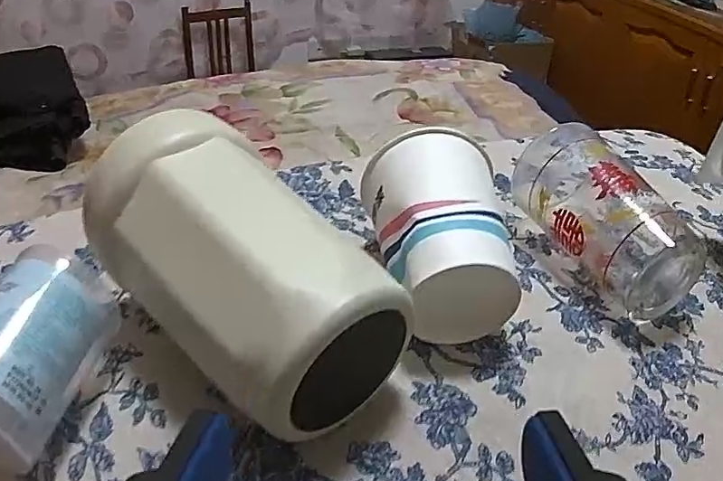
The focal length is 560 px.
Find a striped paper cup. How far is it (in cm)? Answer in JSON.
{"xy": [442, 247], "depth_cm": 21.7}
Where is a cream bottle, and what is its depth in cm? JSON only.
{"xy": [239, 274], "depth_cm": 17.3}
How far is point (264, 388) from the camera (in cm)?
16.4
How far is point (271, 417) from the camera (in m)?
0.172
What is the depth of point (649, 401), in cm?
22.0
